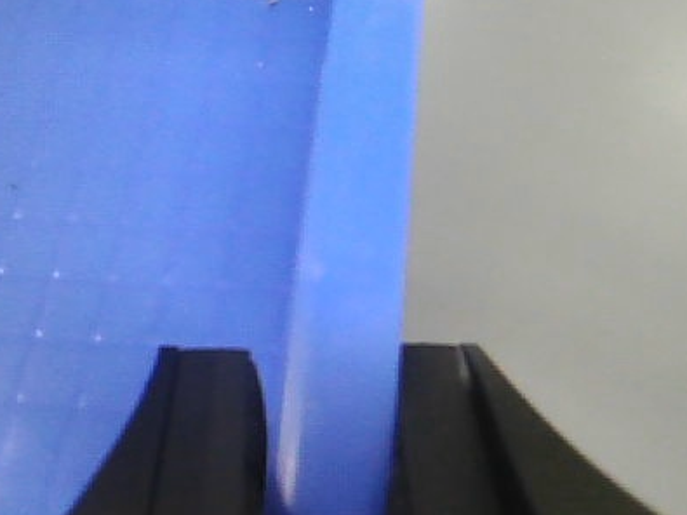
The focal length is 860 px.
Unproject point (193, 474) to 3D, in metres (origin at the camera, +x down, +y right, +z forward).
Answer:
(0.022, -0.015, 0.090)

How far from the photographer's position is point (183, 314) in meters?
0.28

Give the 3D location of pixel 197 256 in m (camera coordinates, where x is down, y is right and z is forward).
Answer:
(0.000, -0.051, 0.296)

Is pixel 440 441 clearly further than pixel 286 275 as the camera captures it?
No

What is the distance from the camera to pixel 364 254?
11.5 centimetres

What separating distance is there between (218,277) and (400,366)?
196 millimetres

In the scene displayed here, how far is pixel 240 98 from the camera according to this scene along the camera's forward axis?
0.32 metres

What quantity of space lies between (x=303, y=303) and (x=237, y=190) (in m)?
0.21

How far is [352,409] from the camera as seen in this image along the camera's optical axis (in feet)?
0.34

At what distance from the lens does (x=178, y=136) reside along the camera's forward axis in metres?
0.31

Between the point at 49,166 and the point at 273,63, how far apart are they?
9.3 centimetres

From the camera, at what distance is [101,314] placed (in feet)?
0.95

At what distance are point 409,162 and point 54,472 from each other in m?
0.20

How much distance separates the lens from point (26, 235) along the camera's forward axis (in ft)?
0.99

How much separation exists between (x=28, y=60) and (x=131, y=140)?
5.4 cm

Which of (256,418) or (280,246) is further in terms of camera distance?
(280,246)

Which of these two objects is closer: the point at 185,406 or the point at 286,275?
the point at 185,406

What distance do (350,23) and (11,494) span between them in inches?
8.24

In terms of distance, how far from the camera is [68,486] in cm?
28.9

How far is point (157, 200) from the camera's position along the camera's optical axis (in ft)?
1.00

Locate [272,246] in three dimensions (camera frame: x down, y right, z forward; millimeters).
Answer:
(-4, -25, 302)
